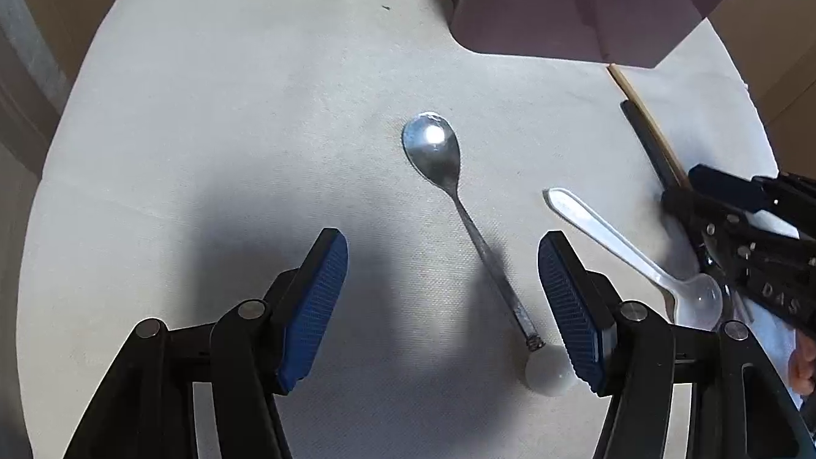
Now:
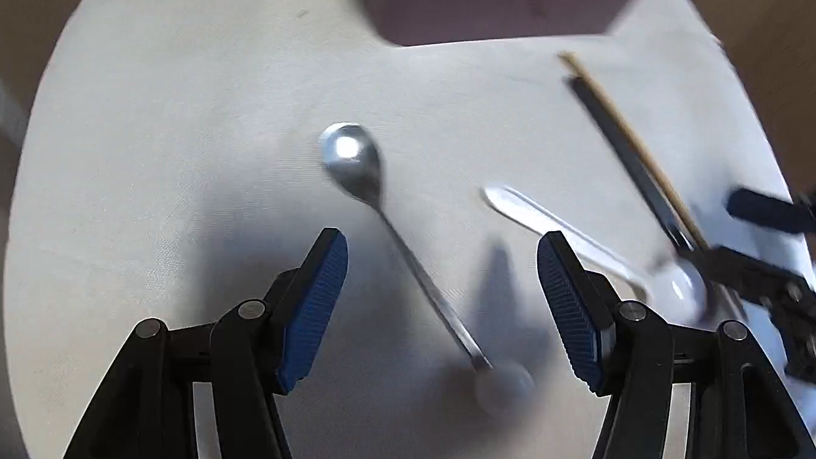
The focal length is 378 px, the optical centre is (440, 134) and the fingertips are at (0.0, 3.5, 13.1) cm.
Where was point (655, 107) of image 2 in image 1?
[692, 139]
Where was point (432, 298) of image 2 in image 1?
[495, 278]
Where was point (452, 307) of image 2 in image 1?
[512, 288]
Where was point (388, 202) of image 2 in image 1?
[462, 190]
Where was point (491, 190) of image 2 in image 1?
[552, 191]
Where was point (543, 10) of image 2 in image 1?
[603, 39]
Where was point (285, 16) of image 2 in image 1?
[368, 7]
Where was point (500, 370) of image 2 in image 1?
[549, 349]
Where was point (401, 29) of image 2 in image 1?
[481, 36]
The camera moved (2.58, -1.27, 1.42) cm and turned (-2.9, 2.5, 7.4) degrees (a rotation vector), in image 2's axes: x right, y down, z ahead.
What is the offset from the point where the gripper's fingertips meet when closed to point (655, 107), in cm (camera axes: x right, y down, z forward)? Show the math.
In image 1: (692, 139)
Lens distortion: too large to triangulate
Depth by eye ≈ 21.4 cm
Right of the camera ≈ 13.9 cm
Down from the camera ≈ -1.7 cm
From the fingertips = (right, down, depth) - fingertips = (13.9, -1.7, 21.4) - (0.0, 3.5, 13.1) = (13.9, -5.2, 8.3) cm
Between the fingers? no
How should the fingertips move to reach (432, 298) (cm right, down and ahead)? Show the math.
In image 1: (495, 278)
Lens distortion: too large to triangulate
Depth by eye ≈ 13.3 cm
Right of the camera ≈ -0.3 cm
Down from the camera ≈ 6.2 cm
From the fingertips = (right, down, depth) - fingertips = (-0.3, 6.2, 13.3) - (0.0, 3.5, 13.1) = (-0.3, 2.7, 0.2) cm
Between the fingers? no
